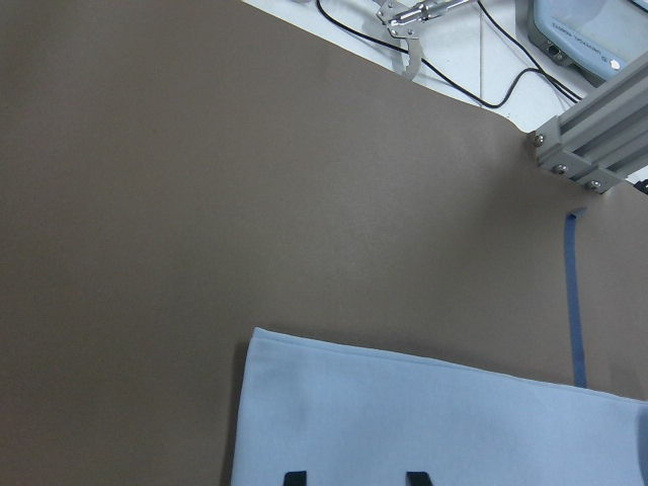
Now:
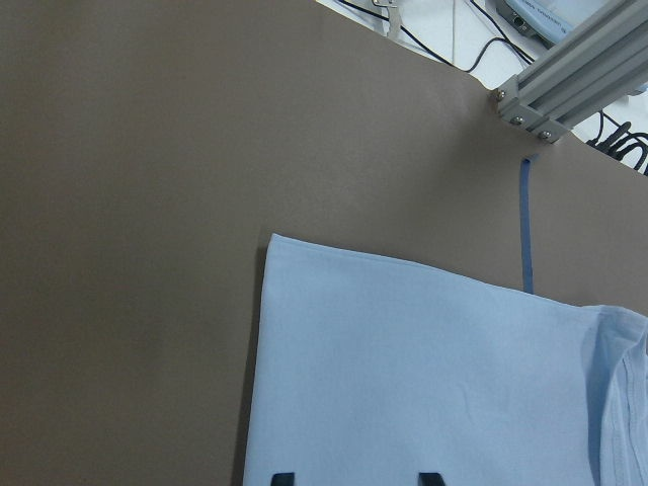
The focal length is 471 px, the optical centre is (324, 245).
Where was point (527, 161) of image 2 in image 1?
[572, 216]
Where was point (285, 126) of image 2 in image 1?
[277, 186]
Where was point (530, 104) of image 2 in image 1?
[574, 151]
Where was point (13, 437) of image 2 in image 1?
out of view
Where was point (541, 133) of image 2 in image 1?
[588, 182]
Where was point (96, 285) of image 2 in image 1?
[18, 408]
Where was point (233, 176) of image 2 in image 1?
[209, 253]
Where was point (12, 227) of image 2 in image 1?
out of view
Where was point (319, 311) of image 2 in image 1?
[313, 427]
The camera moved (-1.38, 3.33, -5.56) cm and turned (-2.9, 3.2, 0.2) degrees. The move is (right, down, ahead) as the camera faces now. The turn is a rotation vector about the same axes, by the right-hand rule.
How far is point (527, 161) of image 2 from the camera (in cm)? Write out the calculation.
In image 1: (572, 216)
Lens distortion: small
With the camera's turn undone = (572, 216) rotated by (2.9, -3.2, -0.2) degrees = (540, 192)
Shift in y = 192 - 161 = 31 px
Pixels from centre = 192 - 245 = -53 px
Depth = (focal length * move down - pixels from centre * move ahead) / shift = (471 * 3.33 - (-53) * (-5.56)) / 31 = (1568.43 - 294.68) / 31 = 1273.75 / 31 = 41.1 cm
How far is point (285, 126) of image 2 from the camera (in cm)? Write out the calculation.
In image 1: (277, 186)
Lens distortion: small
With the camera's turn undone = (277, 186) rotated by (2.9, -3.2, -0.2) degrees = (250, 161)
Shift in x = 250 - 285 = -35 px
Pixels from centre = 250 - 324 = -74 px
Depth = (focal length * move right - pixels from centre * move ahead) / shift = (471 * (-1.38) - (-74) * (-5.56)) / (-35) = (-649.98 - 411.44) / (-35) = -1061.42 / (-35) = 30.3 cm
